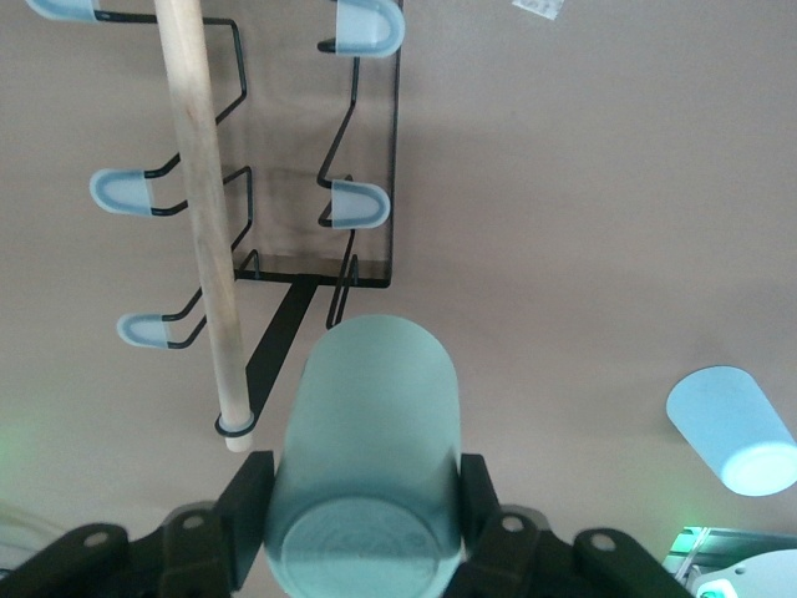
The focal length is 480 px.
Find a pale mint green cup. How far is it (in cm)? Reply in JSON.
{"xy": [364, 510], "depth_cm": 12.0}
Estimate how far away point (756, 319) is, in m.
0.388
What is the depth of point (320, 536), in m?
0.123
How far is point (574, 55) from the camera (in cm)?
30.3
